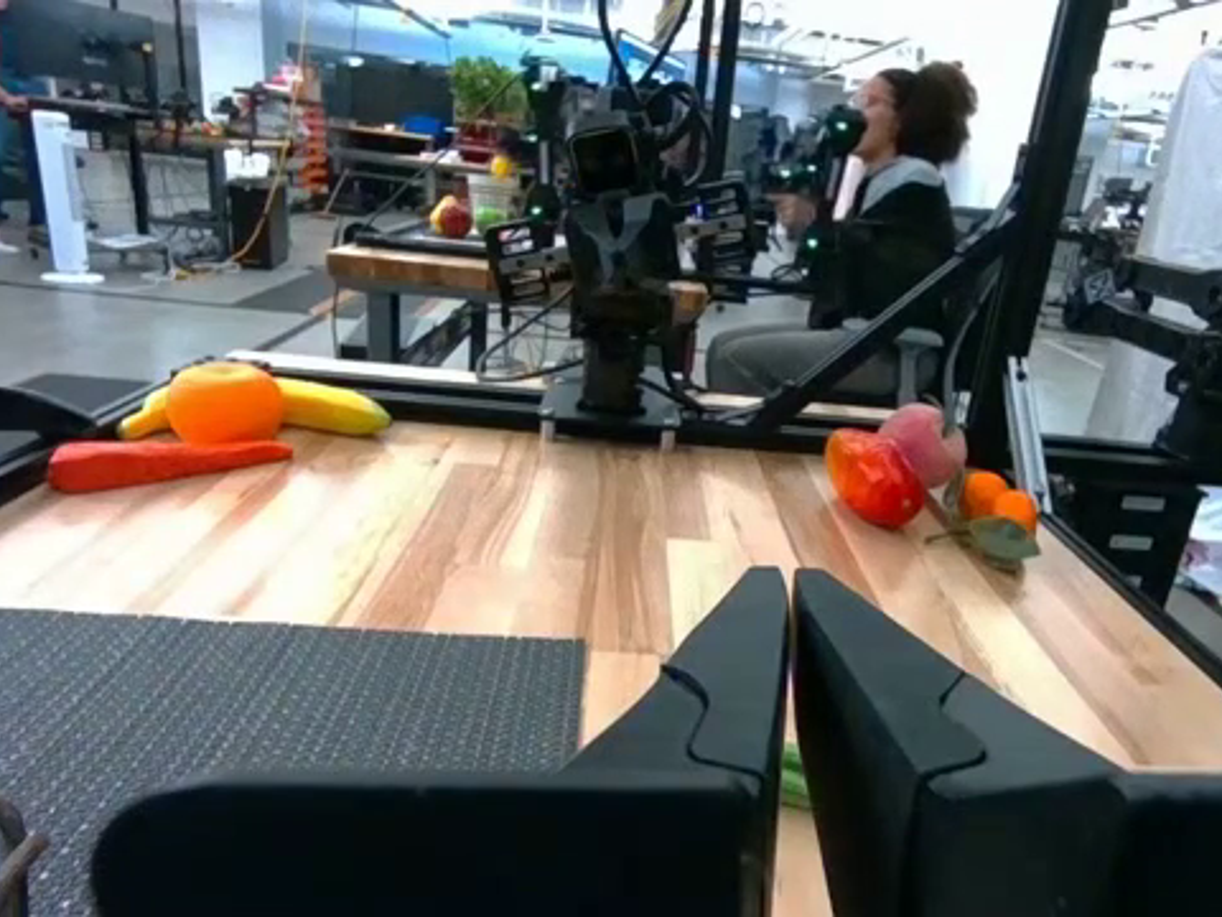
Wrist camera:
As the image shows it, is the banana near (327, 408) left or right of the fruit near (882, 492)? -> left
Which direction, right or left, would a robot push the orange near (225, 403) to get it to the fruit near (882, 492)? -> right
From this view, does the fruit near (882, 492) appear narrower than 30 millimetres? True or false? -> false
